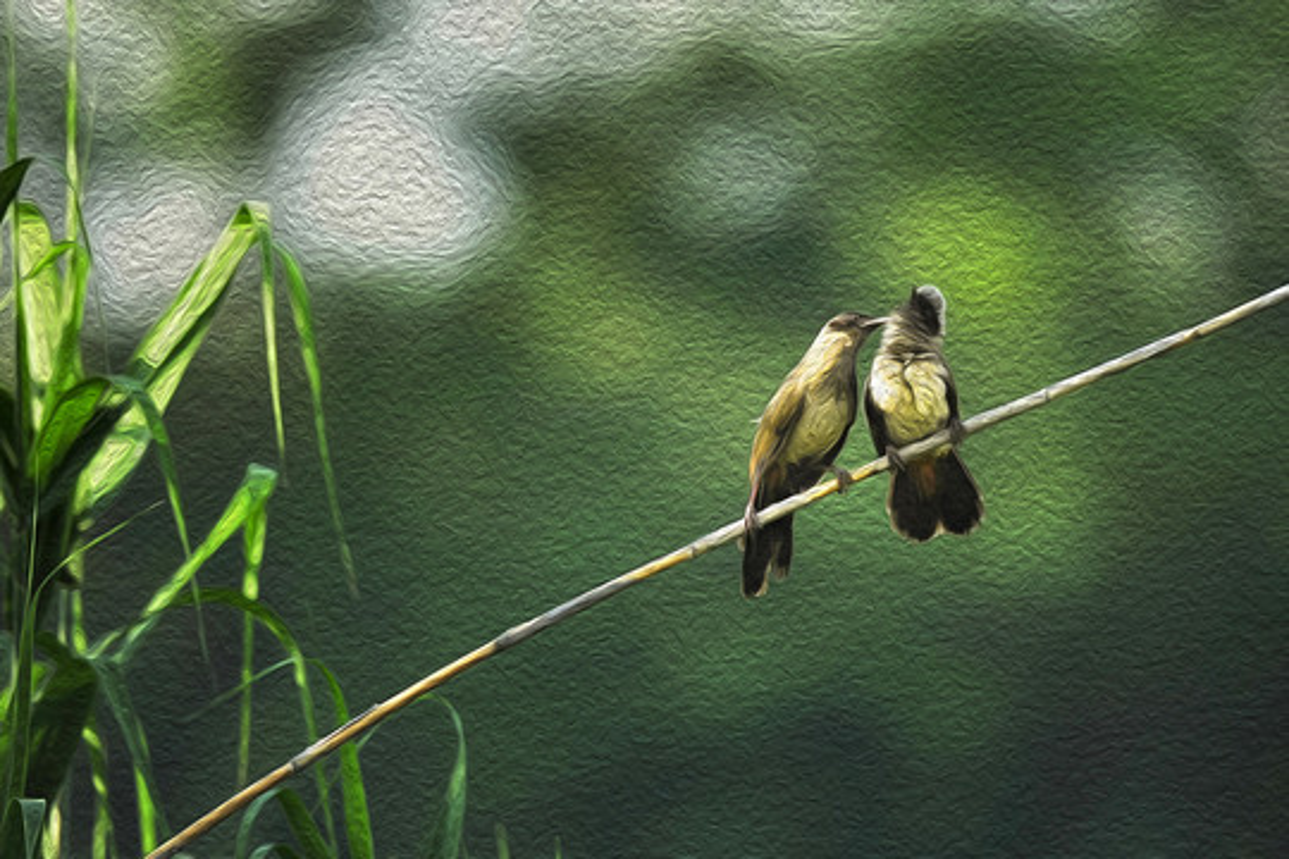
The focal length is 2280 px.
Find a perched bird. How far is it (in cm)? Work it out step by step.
Location: (800, 440)
Edges: (743, 592), (850, 313)
Span in the image = sqrt((850 - 743)**2 + (592 - 313)**2) = 299 px
Real span ~ 19.7 cm
Depth = focal length * real span / span in the image = 2280 * 19.7 / 299 = 150.2 cm
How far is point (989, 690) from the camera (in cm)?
152.0
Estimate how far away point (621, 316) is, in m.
1.563
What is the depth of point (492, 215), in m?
1.566
